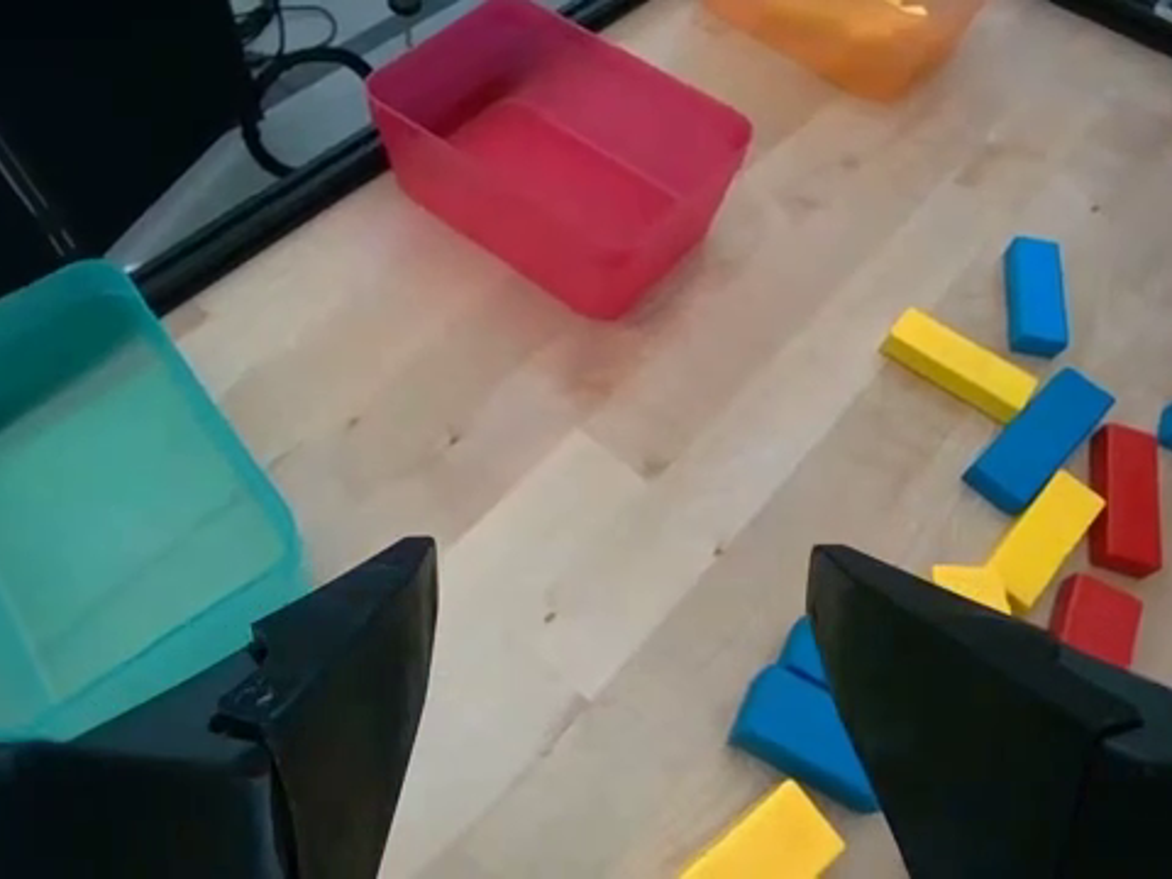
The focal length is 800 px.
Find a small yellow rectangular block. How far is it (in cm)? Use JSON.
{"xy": [1048, 528], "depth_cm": 36.8}
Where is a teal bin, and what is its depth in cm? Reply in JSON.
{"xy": [84, 521], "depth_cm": 36.2}
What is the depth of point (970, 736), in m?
0.072
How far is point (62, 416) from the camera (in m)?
0.386
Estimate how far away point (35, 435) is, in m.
0.381
